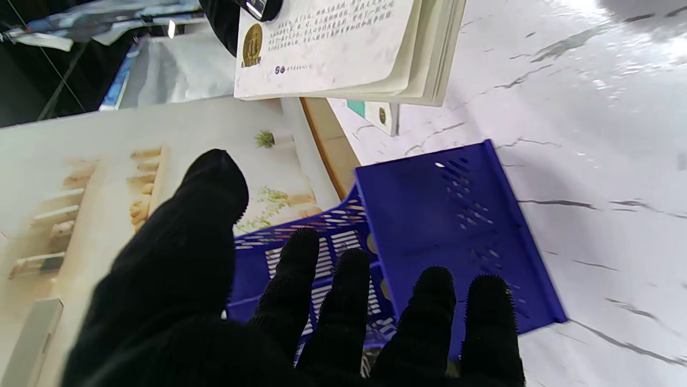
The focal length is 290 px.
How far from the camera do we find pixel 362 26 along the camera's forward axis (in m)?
0.116

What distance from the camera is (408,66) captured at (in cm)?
10.6

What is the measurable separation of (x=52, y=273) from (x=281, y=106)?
2.733 feet

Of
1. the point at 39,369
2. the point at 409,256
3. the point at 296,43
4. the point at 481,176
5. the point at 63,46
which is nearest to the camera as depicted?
the point at 296,43

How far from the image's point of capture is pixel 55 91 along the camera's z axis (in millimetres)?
3297

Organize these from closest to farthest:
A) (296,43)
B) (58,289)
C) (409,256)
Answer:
(296,43) < (409,256) < (58,289)

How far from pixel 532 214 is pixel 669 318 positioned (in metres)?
0.096

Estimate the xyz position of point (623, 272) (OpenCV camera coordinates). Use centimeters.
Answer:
(18.0, 4.3, 17.7)

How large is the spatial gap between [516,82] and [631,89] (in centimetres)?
7.7

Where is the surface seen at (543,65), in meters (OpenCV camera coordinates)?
(0.145, -0.094, 0.198)

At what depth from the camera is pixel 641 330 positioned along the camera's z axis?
173 mm

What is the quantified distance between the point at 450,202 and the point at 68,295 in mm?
794

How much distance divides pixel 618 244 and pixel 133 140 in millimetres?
1196

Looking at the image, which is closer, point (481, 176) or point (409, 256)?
point (409, 256)

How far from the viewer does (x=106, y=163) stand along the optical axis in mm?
908

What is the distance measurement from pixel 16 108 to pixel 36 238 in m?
3.240

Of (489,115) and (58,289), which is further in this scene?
(58,289)

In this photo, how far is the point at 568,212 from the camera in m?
0.204

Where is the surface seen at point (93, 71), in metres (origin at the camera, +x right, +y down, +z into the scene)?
(-3.177, -1.752, 3.860)

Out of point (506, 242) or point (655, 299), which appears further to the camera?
point (506, 242)

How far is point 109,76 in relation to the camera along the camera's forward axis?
155.09 inches

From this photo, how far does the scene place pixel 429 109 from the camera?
0.340 meters

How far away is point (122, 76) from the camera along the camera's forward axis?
2.211 m
